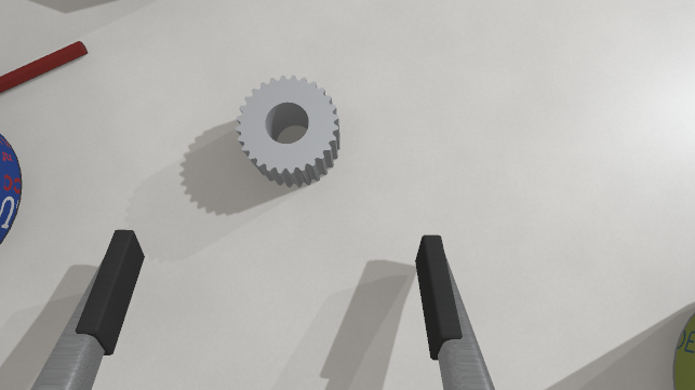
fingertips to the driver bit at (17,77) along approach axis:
0.053 m
